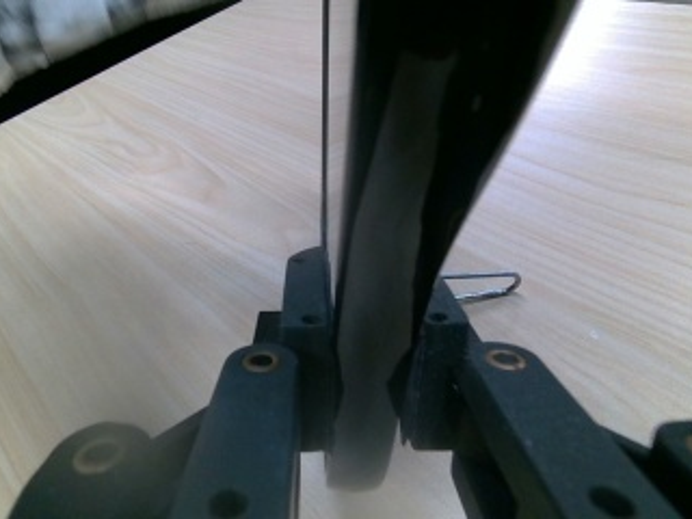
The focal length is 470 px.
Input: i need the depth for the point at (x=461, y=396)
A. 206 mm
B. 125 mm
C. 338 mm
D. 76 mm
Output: D. 76 mm
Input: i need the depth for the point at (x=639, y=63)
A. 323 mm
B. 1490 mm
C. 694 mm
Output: A. 323 mm
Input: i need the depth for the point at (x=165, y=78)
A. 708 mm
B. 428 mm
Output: B. 428 mm
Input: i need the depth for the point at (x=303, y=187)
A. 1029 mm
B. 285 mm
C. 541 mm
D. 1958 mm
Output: B. 285 mm
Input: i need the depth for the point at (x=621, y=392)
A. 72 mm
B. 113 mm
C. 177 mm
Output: C. 177 mm
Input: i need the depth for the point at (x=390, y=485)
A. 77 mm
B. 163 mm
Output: B. 163 mm
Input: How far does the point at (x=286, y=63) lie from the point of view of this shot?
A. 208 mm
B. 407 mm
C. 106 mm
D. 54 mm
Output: B. 407 mm
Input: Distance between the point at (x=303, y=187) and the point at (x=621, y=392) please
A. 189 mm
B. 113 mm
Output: A. 189 mm
